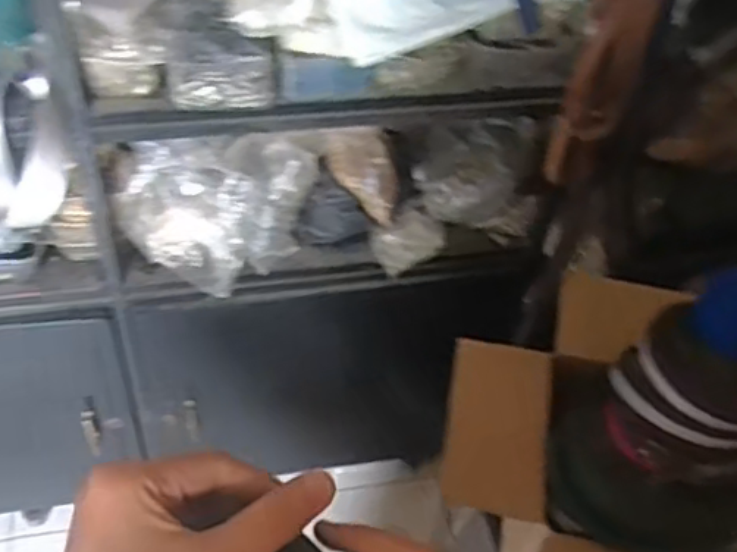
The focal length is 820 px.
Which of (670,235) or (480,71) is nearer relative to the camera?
(480,71)

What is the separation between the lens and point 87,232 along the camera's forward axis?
98.3cm

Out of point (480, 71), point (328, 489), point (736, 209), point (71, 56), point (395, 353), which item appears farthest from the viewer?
point (395, 353)

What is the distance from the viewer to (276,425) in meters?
1.809

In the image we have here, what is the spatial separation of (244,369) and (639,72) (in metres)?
1.179

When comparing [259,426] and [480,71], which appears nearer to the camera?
[480,71]

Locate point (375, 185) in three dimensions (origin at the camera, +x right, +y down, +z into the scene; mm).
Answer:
(8, -111, 1020)

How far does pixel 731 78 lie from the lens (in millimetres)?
912

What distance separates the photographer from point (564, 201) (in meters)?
1.081

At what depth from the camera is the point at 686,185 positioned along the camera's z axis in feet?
3.881

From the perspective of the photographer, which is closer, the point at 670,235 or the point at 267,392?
the point at 670,235

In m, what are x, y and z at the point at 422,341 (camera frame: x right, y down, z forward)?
(0.110, 0.135, 1.695)

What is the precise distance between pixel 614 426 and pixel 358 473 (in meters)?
0.860

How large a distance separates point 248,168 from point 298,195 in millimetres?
69

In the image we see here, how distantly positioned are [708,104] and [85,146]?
67.4 cm

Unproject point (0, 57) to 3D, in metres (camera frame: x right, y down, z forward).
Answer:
(-0.355, -0.210, 0.792)

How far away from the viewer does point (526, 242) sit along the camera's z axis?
1128 mm

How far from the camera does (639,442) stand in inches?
30.66

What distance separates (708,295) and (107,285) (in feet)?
2.187

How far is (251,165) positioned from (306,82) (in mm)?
166

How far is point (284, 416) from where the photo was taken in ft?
5.940

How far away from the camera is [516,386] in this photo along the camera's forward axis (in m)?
0.930

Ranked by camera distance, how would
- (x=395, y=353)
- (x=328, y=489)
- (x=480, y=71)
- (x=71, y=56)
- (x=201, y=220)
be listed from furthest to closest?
(x=395, y=353), (x=201, y=220), (x=480, y=71), (x=71, y=56), (x=328, y=489)
